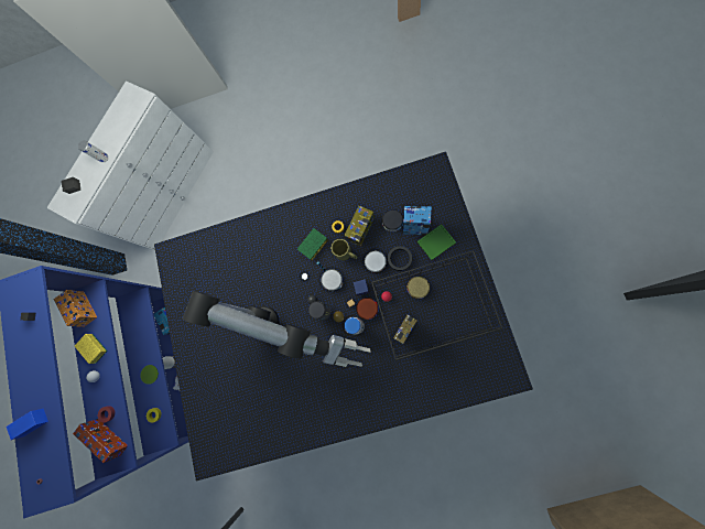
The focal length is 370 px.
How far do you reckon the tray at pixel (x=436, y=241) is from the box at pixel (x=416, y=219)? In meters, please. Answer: 0.19m.
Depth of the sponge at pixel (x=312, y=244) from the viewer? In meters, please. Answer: 1.52m.
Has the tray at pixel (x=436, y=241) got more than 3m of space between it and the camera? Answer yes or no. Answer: No.
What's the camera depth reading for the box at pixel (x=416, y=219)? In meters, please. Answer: 1.34m.
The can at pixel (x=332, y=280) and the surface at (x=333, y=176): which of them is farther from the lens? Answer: The surface at (x=333, y=176).
